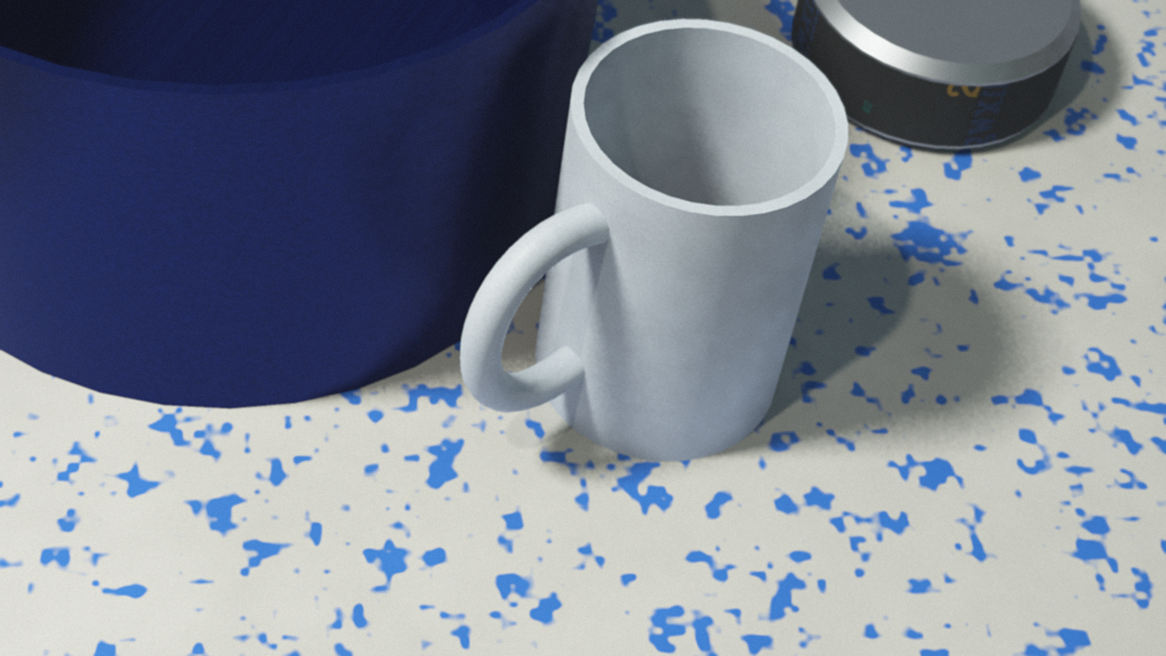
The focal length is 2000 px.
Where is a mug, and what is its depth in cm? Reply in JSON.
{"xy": [660, 269], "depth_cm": 46.8}
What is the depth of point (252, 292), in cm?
48.4
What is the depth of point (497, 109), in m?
0.477
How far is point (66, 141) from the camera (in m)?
0.444
